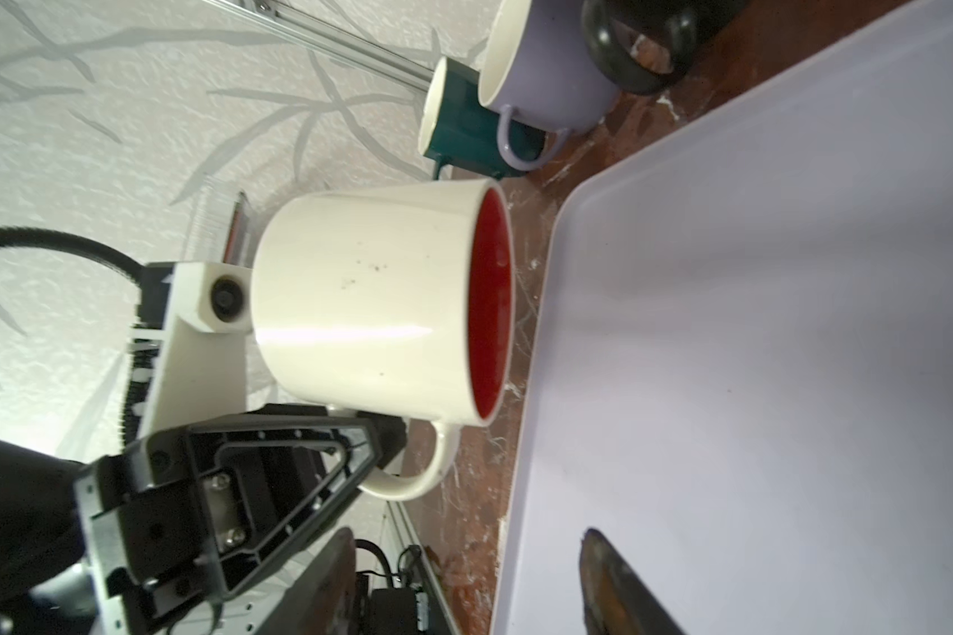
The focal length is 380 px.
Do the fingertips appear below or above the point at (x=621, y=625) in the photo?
above
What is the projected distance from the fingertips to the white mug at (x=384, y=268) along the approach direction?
0.045 metres
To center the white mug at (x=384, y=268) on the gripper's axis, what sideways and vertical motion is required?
left 0.025 metres; up 0.053 metres
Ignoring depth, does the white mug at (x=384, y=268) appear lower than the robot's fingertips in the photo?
no
